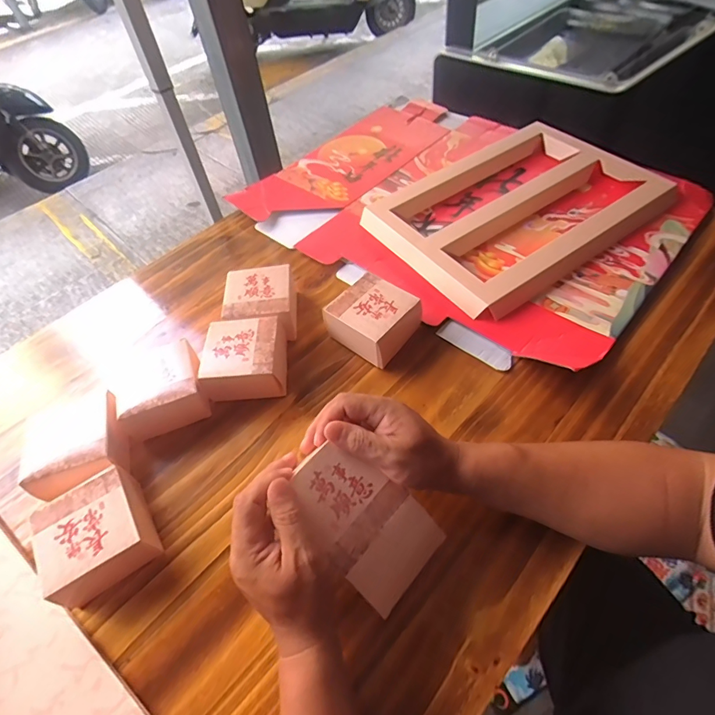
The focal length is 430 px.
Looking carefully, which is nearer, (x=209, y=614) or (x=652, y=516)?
(x=652, y=516)

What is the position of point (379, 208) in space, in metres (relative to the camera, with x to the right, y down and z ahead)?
(0.036, -0.240, 0.697)

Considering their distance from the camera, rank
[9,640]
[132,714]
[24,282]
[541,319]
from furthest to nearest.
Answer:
[24,282], [541,319], [9,640], [132,714]

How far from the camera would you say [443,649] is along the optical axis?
36.4cm

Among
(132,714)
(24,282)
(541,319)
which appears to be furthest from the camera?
(24,282)

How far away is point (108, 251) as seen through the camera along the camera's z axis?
2.060 metres

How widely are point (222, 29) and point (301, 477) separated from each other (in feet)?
3.299

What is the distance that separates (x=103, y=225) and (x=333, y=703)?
2.499 meters

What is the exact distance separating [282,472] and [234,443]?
0.535 ft

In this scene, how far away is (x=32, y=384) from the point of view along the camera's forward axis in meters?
0.593

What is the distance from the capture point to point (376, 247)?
0.658 meters

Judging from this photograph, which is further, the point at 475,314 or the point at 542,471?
the point at 475,314

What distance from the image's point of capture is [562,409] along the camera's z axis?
482 millimetres

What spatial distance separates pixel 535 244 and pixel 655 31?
1.504 meters

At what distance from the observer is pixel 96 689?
36.0cm

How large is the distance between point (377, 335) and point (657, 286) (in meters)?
0.391

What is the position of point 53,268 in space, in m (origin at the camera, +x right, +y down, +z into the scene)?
(-1.419, -0.415, 2.021)

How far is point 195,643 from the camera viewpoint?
38.1 cm

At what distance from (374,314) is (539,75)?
3.959 feet

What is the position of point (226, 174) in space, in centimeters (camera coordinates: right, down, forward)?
(-73.3, -102.2, 241.4)

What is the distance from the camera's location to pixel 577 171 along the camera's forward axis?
0.734m

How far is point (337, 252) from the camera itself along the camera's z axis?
25.90 inches

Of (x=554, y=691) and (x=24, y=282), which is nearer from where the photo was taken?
(x=554, y=691)
